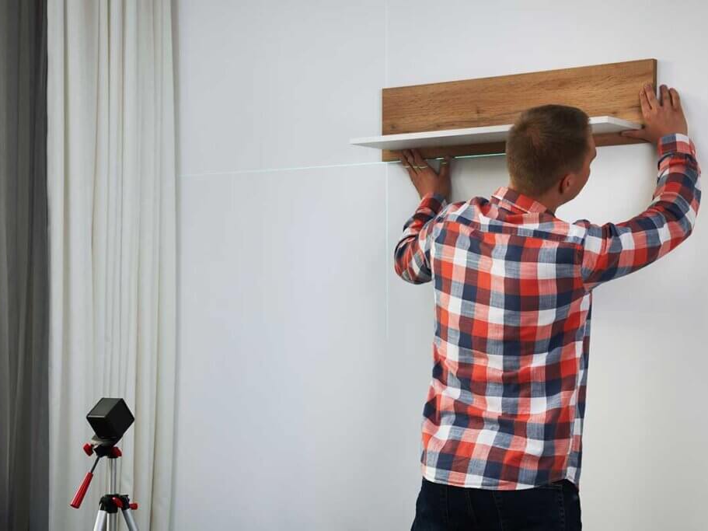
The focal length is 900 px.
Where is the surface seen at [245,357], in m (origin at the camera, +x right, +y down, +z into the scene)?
(-0.36, 0.31, 3.02)

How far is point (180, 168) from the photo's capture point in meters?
3.16

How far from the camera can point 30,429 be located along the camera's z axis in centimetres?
283

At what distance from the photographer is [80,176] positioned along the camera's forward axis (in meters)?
2.88

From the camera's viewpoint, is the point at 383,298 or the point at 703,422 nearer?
the point at 703,422

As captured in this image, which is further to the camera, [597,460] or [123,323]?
[123,323]

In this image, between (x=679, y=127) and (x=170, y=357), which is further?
(x=170, y=357)

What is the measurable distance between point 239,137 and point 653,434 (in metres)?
1.61

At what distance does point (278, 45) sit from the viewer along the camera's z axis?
2935mm

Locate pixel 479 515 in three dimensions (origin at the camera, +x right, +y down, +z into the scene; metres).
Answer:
(0.27, 0.53, 1.90)

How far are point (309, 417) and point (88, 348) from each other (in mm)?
753

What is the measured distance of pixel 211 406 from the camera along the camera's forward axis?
10.2ft

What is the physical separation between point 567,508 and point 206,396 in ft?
5.09

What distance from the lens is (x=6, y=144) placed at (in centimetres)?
272

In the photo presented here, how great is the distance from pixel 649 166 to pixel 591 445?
74 cm

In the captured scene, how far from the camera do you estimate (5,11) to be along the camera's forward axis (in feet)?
8.88

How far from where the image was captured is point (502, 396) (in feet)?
6.26

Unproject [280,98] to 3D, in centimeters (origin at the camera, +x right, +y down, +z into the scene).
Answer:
(-24, -55, 294)

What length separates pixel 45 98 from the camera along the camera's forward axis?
9.31 ft

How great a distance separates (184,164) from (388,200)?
842 millimetres

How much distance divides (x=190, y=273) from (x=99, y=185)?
0.43 m
